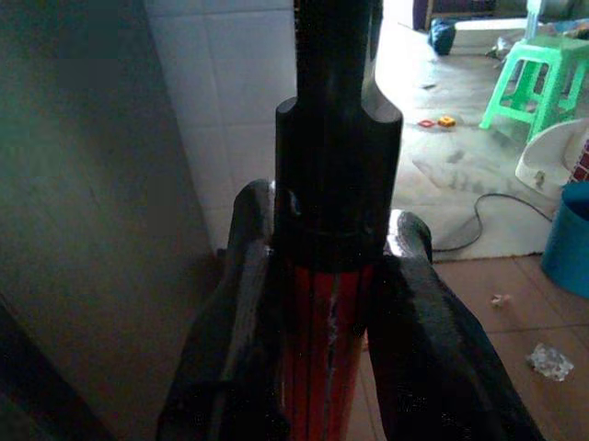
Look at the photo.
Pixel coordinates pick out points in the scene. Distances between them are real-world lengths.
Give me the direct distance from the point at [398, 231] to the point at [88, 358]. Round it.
Approx. 42 cm

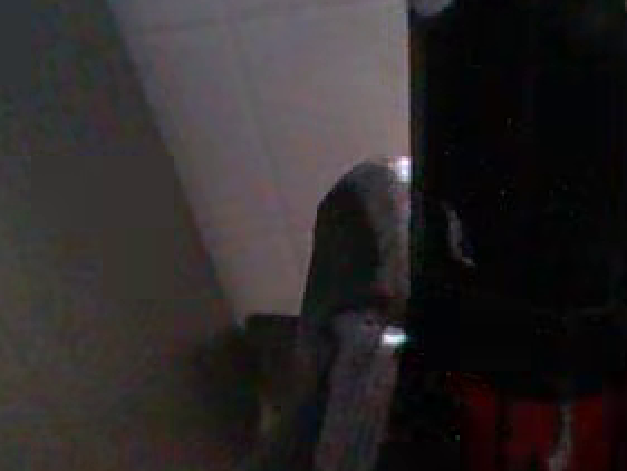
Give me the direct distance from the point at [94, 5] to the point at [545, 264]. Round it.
Approx. 80 cm

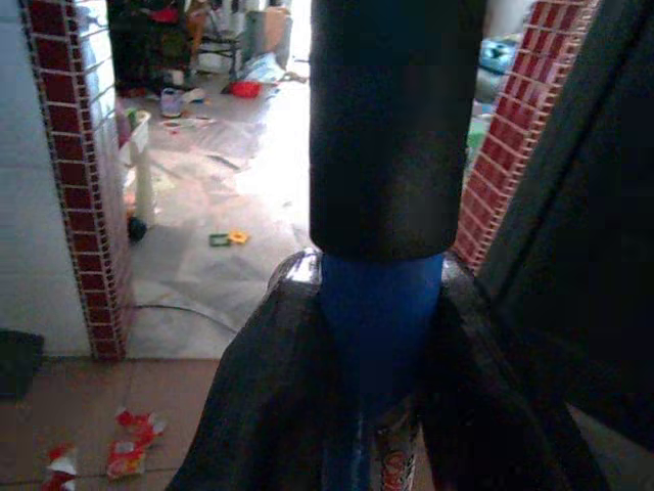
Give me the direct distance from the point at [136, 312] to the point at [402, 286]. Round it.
Approx. 124 cm

